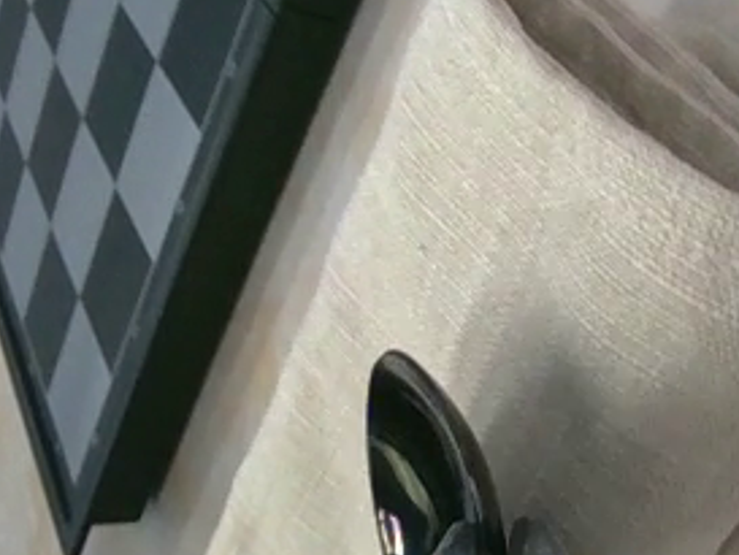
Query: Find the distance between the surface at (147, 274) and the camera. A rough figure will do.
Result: about 12 inches
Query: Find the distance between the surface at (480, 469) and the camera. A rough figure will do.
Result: about 6 inches
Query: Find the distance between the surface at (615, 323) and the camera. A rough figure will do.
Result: about 6 inches
